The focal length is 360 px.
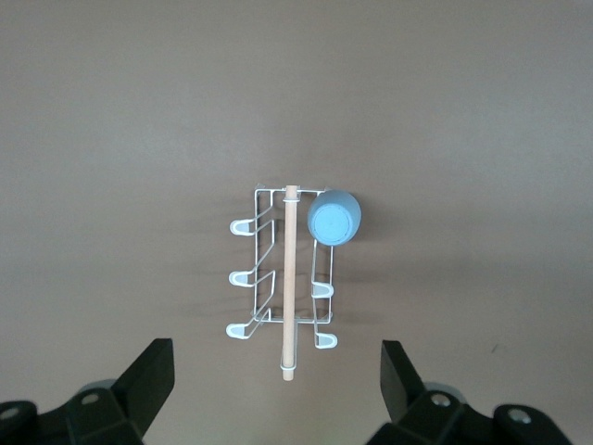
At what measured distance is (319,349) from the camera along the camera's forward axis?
2.098ft

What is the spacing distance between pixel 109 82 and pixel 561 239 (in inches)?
31.24

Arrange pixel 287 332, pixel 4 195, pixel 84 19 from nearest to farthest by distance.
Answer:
pixel 287 332
pixel 84 19
pixel 4 195

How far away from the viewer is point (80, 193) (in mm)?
606

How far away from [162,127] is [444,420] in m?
0.598

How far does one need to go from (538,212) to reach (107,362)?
2.632 ft

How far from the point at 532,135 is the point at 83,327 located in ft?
2.747

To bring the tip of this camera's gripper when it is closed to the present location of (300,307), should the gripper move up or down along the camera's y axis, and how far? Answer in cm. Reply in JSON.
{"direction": "down", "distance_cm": 7.9}

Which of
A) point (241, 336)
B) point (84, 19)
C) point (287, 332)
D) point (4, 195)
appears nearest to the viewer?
point (287, 332)

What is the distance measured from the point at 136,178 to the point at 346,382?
513mm

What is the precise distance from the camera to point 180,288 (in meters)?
0.628

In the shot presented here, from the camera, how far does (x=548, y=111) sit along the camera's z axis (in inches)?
22.51

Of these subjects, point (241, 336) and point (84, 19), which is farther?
point (84, 19)

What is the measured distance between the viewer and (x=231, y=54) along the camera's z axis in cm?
56.9

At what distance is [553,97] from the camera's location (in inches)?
22.38

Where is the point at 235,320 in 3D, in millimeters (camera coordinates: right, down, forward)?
(-112, 166, 635)

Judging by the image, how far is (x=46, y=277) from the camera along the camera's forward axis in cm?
62.9

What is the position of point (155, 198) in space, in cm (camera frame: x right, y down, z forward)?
(-24.4, -4.7, 60.6)

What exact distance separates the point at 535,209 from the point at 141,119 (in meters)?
0.671

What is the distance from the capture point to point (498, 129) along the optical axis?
577mm

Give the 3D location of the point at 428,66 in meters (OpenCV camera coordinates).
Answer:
(0.204, -0.254, 0.565)

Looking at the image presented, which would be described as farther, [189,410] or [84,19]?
[189,410]

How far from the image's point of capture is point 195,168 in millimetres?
597

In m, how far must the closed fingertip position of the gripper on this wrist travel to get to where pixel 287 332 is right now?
0.296

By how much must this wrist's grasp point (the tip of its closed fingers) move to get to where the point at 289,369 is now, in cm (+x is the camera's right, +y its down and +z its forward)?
(-0.2, 12.2, 29.6)

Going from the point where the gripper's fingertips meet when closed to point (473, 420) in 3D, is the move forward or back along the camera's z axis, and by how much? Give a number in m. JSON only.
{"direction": "back", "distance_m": 0.060}
